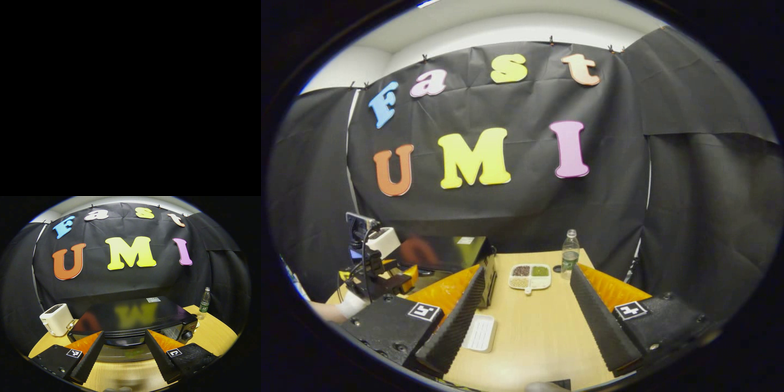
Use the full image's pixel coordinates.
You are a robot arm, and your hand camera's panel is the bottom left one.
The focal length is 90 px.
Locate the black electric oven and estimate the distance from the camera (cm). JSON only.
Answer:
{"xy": [140, 311], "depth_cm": 22.0}

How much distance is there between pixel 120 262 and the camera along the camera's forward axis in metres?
0.497

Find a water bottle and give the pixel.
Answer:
(204, 303)

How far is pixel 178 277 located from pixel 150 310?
48.5 centimetres

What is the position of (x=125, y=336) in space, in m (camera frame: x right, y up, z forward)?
(-0.008, -0.086, 0.136)

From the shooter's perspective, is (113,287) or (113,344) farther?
(113,287)

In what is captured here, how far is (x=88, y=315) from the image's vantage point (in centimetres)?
22.0

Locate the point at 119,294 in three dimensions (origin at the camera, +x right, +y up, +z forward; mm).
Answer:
(-66, -5, 518)

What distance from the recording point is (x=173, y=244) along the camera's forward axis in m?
0.506

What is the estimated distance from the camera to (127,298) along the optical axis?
1.736 ft

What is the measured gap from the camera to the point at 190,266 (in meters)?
0.539

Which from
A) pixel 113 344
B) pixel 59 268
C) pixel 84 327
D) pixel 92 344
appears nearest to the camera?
pixel 92 344

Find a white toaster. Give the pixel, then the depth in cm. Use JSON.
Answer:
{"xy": [56, 323], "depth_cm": 27.7}

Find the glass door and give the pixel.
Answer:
(124, 355)

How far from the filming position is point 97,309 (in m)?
0.255

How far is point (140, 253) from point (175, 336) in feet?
1.754

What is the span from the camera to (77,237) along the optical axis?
40.6cm

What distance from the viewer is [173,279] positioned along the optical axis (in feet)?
1.797

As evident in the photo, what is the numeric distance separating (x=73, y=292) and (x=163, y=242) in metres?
0.757

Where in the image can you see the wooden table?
(213,337)

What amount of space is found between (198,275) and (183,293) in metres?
0.257

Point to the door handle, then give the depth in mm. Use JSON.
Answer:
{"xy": [122, 342], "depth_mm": 127}

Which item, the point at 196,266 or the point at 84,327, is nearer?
the point at 84,327
